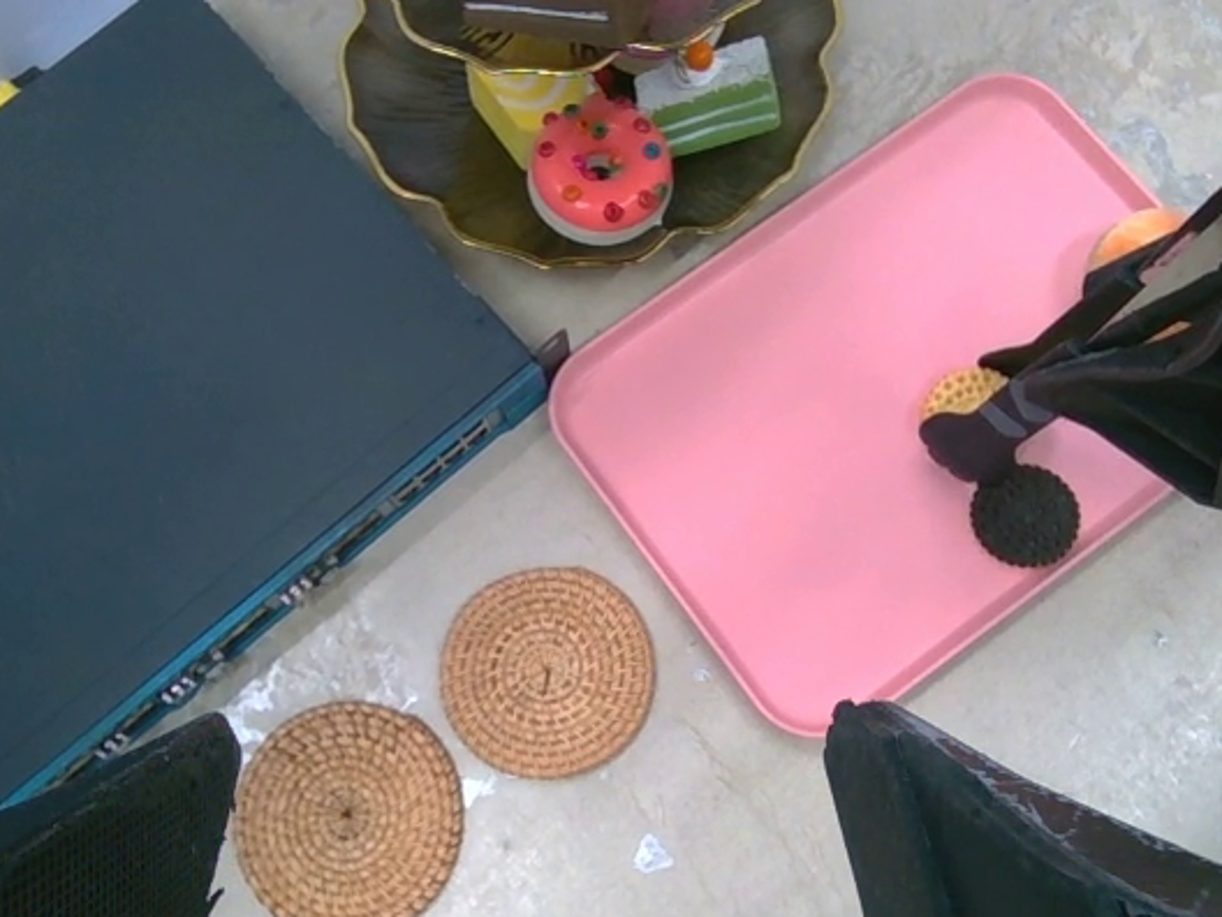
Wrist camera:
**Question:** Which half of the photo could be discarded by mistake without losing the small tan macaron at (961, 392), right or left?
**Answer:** Left.

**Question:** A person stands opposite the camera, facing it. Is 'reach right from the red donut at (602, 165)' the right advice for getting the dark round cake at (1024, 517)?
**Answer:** No.

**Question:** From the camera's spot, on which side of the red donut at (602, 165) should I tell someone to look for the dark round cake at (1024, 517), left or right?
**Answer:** Right.

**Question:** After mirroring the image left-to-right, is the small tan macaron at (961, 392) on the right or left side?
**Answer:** Left.

